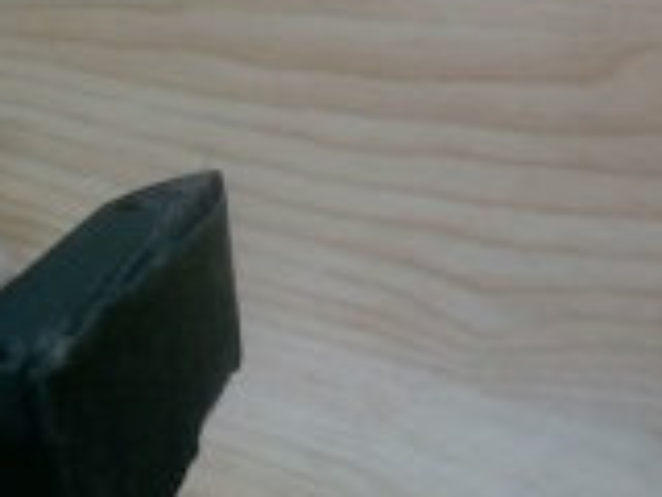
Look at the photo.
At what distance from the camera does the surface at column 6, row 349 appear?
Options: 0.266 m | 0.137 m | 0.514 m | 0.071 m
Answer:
0.071 m
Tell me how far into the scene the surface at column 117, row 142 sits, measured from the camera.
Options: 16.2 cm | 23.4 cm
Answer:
23.4 cm
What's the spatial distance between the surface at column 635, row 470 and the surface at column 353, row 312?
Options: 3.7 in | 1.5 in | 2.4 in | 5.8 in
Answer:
2.4 in
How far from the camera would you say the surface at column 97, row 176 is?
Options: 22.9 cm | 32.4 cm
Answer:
22.9 cm
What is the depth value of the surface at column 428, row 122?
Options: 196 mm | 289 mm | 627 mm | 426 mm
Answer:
196 mm
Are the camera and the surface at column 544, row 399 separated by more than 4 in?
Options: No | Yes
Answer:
Yes
